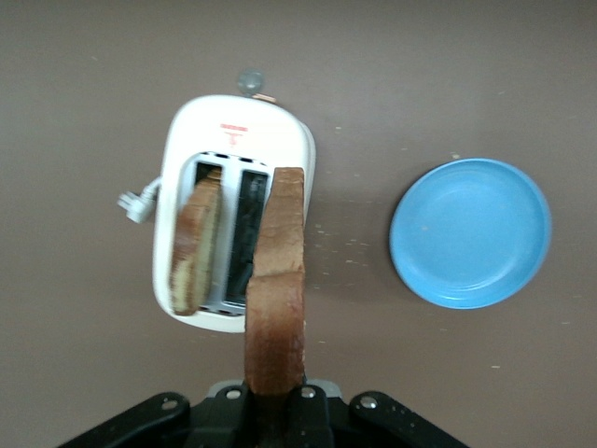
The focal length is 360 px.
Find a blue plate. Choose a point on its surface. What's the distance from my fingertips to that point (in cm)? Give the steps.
Where the fingertips would meet: at (279, 364), depth ≈ 16.4 cm
Blue plate: at (471, 229), depth ≈ 47.5 cm
Forward = object depth − fingertip depth = 47.5 − 16.4 = 31.1 cm
Right of the fingertips ≈ 23.4 cm
Down from the fingertips ≈ -6.1 cm
Distance = √(forward² + right² + down²) = √(31.1² + 23.4² + (-6.1)²) = 39.4 cm
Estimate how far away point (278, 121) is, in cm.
30.9
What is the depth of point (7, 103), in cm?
46.8
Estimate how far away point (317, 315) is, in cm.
51.7
